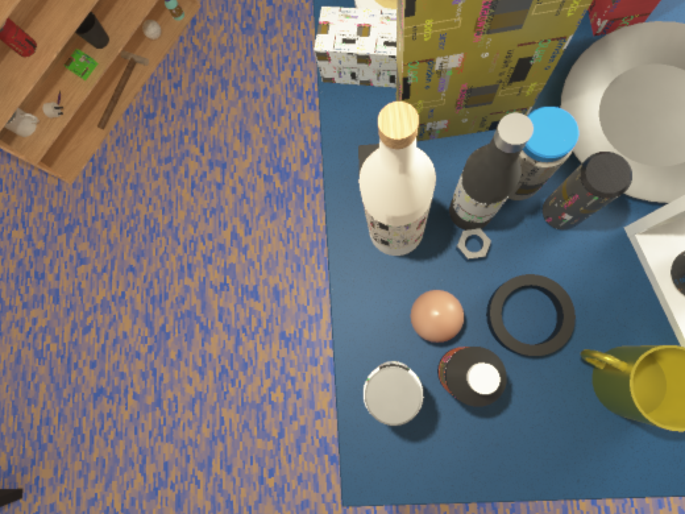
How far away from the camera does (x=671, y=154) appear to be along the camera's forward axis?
0.602 metres

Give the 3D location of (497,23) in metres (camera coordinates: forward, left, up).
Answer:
(0.431, -0.146, 0.220)

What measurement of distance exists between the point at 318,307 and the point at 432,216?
0.943 metres

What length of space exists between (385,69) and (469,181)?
246 millimetres

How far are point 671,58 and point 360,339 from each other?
57.9 centimetres

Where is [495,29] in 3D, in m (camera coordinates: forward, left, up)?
(0.439, -0.148, 0.218)

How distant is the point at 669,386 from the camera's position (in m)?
0.536

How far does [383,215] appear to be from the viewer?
0.447 meters

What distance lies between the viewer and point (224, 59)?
5.775 ft

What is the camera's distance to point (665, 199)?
57.7cm

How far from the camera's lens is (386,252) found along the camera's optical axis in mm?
612

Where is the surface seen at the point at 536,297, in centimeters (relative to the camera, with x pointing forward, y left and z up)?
(58.7, -25.8, -5.4)

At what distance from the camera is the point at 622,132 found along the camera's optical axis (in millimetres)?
616

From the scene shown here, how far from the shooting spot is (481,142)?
2.100ft

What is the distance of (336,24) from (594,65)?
14.29 inches

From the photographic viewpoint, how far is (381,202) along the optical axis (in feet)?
1.412

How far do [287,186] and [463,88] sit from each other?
1.142 metres

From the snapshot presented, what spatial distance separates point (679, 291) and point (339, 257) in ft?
1.431
